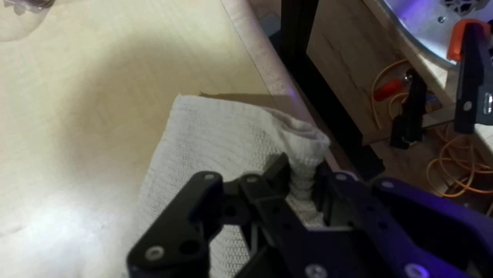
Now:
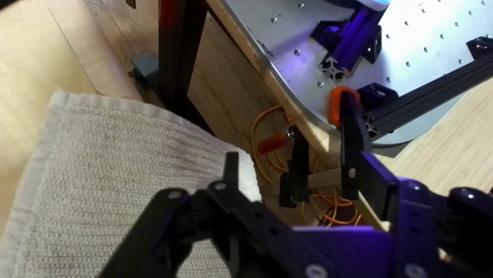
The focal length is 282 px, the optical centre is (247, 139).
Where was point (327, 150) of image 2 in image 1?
[444, 86]
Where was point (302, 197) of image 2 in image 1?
[414, 137]
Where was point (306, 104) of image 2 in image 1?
[423, 41]
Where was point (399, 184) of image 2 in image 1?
on the gripper
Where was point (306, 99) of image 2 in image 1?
[423, 36]
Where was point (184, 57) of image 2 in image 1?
[304, 13]
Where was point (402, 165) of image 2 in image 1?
out of view
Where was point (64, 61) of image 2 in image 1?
[221, 19]
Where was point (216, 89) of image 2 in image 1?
[336, 44]
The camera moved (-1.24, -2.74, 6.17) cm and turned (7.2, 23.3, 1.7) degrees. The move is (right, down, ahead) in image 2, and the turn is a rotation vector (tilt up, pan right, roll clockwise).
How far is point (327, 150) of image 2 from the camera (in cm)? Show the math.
In image 1: (444, 86)
Lens distortion: small
With the camera's turn undone = (444, 86) rotated by (-7.2, -23.3, -1.7) degrees = (303, 125)
Shift in y = 125 - 150 = -25 px
Pixels from centre = 125 - 139 = -14 px
Depth = (focal length · move down - pixels from centre · move ahead) / shift = (282 · (-2.74) - (-14) · 6.17) / (-25) = (-772.68 - (-86.38)) / (-25) = -686.3 / (-25) = 27.5 cm
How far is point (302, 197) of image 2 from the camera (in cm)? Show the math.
In image 1: (414, 137)
Lens distortion: small
With the camera's turn undone = (414, 137) rotated by (-7.2, -23.3, -1.7) degrees = (284, 168)
Shift in y = 168 - 197 = -29 px
Pixels from centre = 168 - 139 = 29 px
Depth = (focal length · move down - pixels from centre · move ahead) / shift = (282 · (-2.74) - 29 · 6.17) / (-29) = (-772.68 - 178.93) / (-29) = -951.61 / (-29) = 32.8 cm
